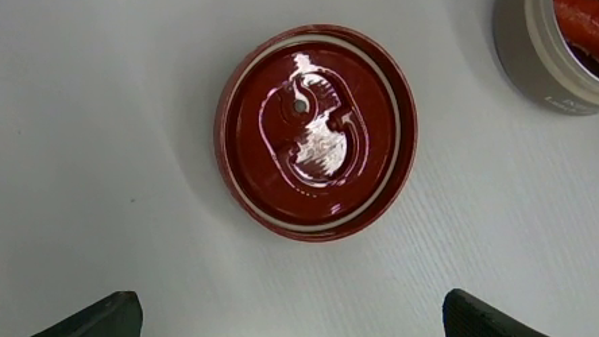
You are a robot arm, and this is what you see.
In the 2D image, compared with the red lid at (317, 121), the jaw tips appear lower.
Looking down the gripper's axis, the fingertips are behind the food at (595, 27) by 22.6 centimeters.
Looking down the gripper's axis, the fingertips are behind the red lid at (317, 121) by 15.8 centimeters.
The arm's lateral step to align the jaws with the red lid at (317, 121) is 1.7 centimeters right.
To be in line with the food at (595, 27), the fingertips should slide 18.9 centimeters right.
